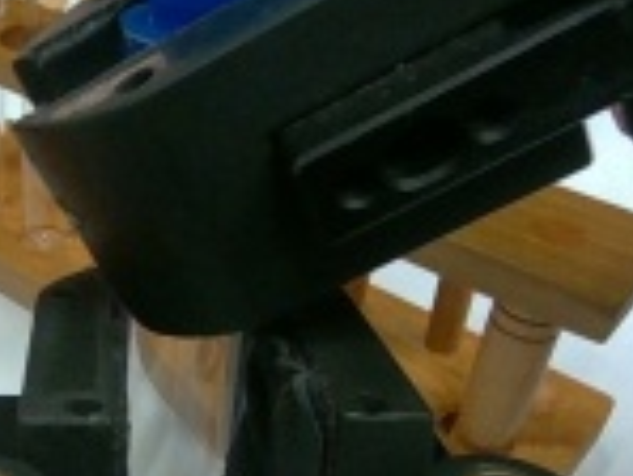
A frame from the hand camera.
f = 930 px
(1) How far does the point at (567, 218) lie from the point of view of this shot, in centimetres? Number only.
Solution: 20.3
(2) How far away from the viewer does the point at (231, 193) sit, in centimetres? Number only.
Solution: 7.0
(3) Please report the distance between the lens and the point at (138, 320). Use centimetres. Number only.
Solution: 7.8
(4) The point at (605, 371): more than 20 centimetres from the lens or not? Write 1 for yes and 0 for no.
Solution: 1
